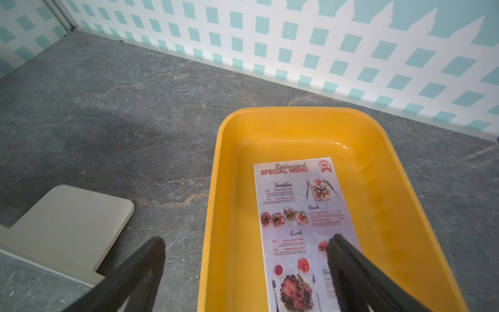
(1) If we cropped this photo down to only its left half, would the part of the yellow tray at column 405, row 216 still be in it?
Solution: no
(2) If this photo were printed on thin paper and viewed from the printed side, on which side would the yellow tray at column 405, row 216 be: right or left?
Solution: right
